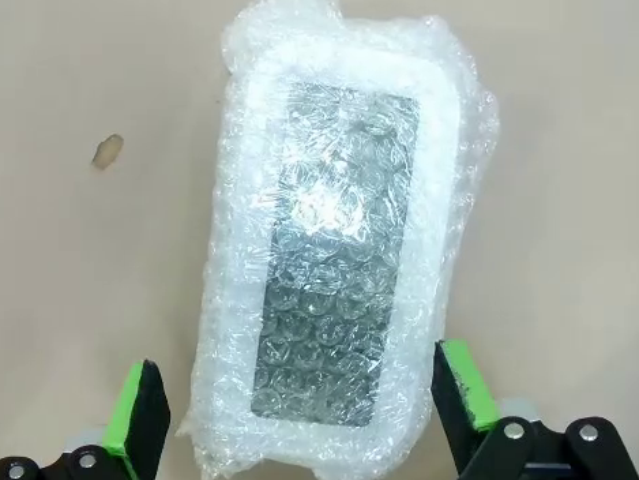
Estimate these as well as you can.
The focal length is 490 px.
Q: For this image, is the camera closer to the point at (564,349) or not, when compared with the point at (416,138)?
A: No.
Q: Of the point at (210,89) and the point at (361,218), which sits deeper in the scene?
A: The point at (210,89).
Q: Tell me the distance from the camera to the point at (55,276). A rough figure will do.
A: 195 mm.
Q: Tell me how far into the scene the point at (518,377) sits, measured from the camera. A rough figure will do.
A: 218 mm.
